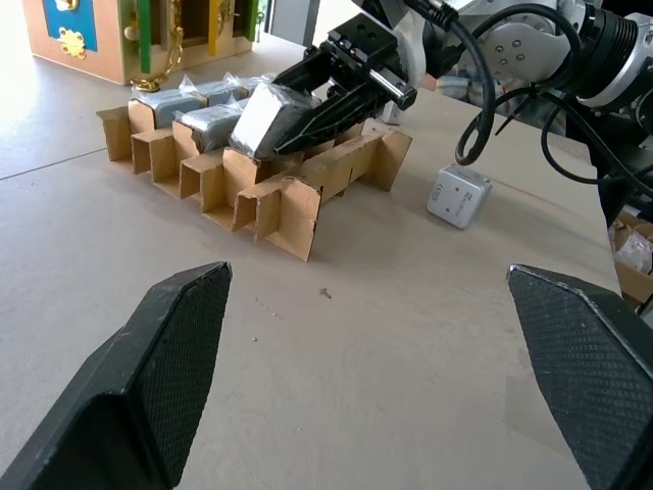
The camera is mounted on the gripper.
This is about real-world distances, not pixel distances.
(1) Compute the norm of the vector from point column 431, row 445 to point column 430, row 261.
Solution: about 13.7 centimeters
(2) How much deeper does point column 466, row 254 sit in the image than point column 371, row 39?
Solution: about 5.2 centimeters
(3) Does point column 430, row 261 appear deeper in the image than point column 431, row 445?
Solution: yes
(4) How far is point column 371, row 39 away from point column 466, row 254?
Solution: about 16.4 centimeters
